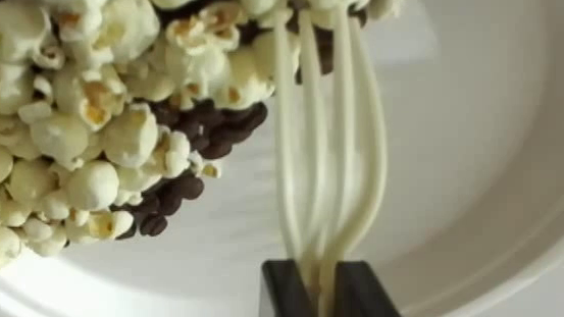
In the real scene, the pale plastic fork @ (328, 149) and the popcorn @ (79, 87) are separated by 0.059 m, point to point.
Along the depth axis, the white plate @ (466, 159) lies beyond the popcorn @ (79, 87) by 0.070 m.
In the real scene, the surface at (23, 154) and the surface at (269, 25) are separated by 0.070 m, point to point.
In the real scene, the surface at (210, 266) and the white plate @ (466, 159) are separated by 0.094 m, point to point.
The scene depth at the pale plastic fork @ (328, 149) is 0.174 m.
